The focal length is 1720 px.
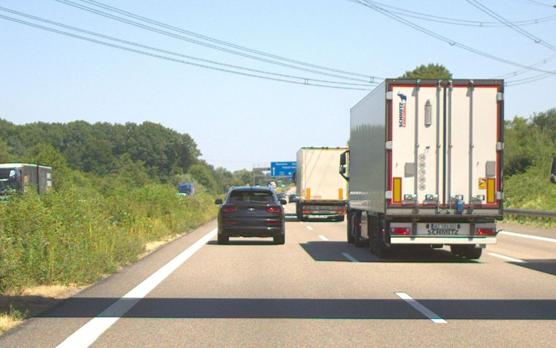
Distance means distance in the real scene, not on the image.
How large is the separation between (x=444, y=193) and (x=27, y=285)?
13.4m

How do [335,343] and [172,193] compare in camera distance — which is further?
[172,193]

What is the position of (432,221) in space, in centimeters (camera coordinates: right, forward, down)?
(330, 3667, 101)

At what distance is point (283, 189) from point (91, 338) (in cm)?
3145

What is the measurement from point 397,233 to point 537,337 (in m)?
20.3

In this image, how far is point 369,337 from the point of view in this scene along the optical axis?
1836cm

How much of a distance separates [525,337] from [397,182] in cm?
1987

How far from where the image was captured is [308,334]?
61.4 ft

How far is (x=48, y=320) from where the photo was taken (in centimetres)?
2029

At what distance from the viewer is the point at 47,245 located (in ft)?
95.9

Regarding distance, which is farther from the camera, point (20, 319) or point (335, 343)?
point (20, 319)

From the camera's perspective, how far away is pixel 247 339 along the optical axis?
18.0 metres

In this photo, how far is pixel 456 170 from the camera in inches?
1436

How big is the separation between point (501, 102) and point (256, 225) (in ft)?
43.7

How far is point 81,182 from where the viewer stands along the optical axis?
123 ft

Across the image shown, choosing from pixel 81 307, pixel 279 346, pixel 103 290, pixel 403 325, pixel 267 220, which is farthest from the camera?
pixel 267 220

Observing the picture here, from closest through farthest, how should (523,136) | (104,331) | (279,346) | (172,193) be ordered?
(279,346), (104,331), (523,136), (172,193)

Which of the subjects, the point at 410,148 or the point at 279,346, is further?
the point at 410,148

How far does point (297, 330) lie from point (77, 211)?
16418 mm

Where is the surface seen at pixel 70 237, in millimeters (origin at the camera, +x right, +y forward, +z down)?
(-3436, 28352, 1051)

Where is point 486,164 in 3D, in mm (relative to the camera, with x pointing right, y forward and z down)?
(4435, 36525, -206)

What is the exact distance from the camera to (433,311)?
22427mm

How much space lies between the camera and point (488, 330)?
19.4 metres
